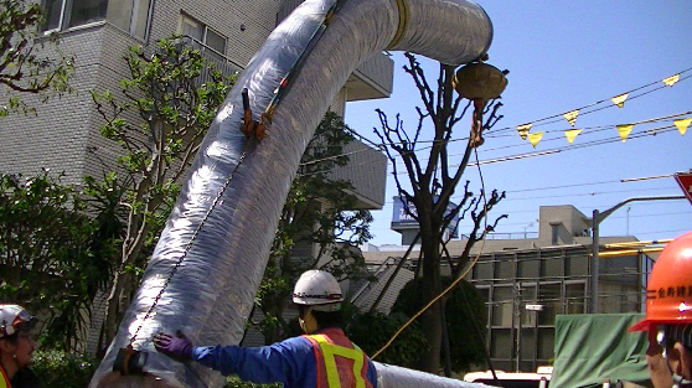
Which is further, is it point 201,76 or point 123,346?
point 201,76

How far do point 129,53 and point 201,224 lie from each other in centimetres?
975

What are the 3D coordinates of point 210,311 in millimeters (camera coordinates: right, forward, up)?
(-811, 5241, -703)

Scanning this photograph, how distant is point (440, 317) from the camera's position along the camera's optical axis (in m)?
15.8

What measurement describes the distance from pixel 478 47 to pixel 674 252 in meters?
7.27

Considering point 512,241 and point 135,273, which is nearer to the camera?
point 135,273

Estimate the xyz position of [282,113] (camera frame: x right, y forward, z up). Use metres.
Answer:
(-0.47, 6.43, 0.59)

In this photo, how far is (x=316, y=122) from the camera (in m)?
7.05

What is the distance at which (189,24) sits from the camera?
18499 mm

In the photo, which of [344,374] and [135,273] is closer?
[344,374]

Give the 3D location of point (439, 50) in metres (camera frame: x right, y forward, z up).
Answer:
(0.96, 9.05, 1.48)

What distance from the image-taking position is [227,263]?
18.0ft

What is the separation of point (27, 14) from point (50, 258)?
3.01 meters

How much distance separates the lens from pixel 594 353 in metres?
9.75

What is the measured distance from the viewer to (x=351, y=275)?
1685 centimetres

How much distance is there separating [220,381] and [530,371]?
27.3 metres

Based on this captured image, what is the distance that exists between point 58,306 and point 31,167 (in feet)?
20.5

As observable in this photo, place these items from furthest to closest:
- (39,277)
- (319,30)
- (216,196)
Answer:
(39,277) → (319,30) → (216,196)

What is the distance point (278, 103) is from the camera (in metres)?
6.43

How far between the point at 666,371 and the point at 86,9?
16058mm

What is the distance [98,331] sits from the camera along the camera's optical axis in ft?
50.7

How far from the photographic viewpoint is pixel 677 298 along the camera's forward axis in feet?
7.10

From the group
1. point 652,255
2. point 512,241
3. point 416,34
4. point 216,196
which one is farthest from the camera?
point 512,241
